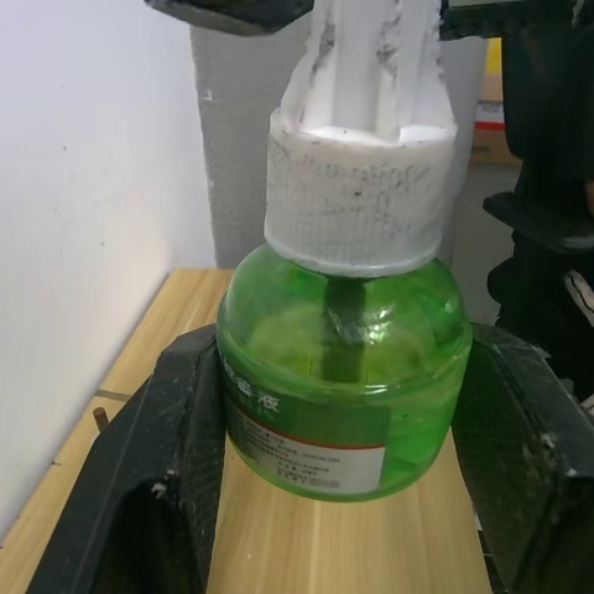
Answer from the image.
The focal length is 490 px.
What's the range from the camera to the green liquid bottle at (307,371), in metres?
0.067 metres
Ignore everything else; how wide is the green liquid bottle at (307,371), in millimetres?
36 millimetres
